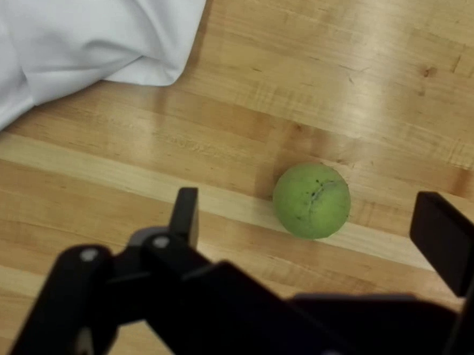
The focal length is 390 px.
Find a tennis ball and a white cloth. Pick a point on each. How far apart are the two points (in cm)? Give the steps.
Tennis ball: pixel (311, 190), depth: about 31.1 cm
White cloth: pixel (39, 32), depth: about 30.0 cm
Offset across the image: about 24.2 cm
Depth offset = 31.1 - 30.0 = 1.1 cm
Total distance = sqrt(offset across the image^2 + depth offset^2) = sqrt(24.2^2 + 1.1^2) = 24.2 cm
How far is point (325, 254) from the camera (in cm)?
38.6
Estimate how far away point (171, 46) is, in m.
0.309
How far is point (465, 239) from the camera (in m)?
0.125
